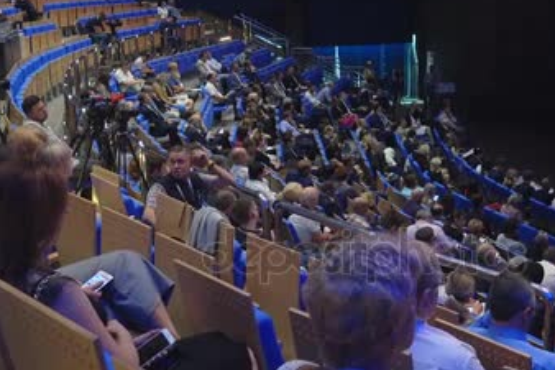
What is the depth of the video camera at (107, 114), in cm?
501.6
